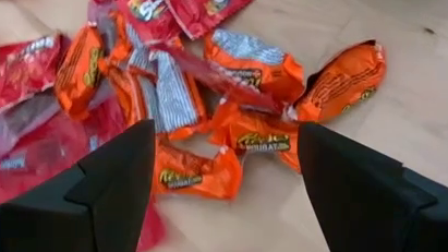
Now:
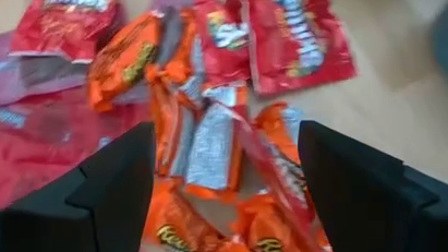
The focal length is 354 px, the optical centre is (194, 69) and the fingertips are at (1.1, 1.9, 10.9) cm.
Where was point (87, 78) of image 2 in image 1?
[56, 94]
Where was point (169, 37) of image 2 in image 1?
[108, 37]
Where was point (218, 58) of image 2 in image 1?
[150, 29]
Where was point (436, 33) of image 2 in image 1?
out of view
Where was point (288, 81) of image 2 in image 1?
[211, 18]
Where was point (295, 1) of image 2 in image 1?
out of view
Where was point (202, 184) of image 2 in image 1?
[178, 125]
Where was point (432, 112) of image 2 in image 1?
out of view
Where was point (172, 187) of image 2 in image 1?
[159, 141]
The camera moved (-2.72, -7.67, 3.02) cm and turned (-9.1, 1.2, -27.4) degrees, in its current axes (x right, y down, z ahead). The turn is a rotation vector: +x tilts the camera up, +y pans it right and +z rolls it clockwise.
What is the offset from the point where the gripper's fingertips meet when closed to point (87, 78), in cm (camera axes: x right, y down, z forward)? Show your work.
Same point in image 1: (56, 94)
Lens distortion: small
Without the rotation = (56, 94) rotated by (9.1, -1.2, 27.4) degrees = (63, -30)
Shift in y = -30 − 78 = -108 px
Pixels from centre = -30 − 69 = -99 px
Depth = (focal length × move down − pixels from centre × move ahead) ÷ shift = (354 × (-7.67) − (-99) × 3.02) ÷ (-108) = (-2715.18 − (-298.98)) ÷ (-108) = -2416.2 ÷ (-108) = 22.4 cm
Right of the camera = (x − centre x) × depth ÷ focal length = (87 − 194) × 22.4 ÷ 354 = -6.8 cm
Down from the camera = (y − centre y) × depth ÷ focal length = (78 − 69) × 22.4 ÷ 354 = 0.6 cm
Offset = (right, down, depth) − fingertips = (-6.8, 0.6, 22.4) − (1.1, 1.9, 10.9) = (-7.9, -1.3, 11.5) cm
Between the fingers? no
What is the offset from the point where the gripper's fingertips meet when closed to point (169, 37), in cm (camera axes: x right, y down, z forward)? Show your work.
Same point in image 1: (108, 37)
Lens distortion: small
Without the rotation = (108, 37) rotated by (9.1, -1.2, 27.4) degrees = (136, -59)
Shift in y = -59 − 37 = -96 px
Pixels from centre = -59 − 69 = -128 px
Depth = (focal length × move down − pixels from centre × move ahead) ÷ shift = (354 × (-7.67) − (-128) × 3.02) ÷ (-96) = (-2715.18 − (-386.56)) ÷ (-96) = -2328.62 ÷ (-96) = 24.3 cm
Right of the camera = (x − centre x) × depth ÷ focal length = (169 − 194) × 24.3 ÷ 354 = -1.7 cm
Down from the camera = (y − centre y) × depth ÷ focal length = (37 − 69) × 24.3 ÷ 354 = -2.2 cm
Offset = (right, down, depth) − fingertips = (-1.7, -2.2, 24.3) − (1.1, 1.9, 10.9) = (-2.8, -4.1, 13.4) cm
Between the fingers? no
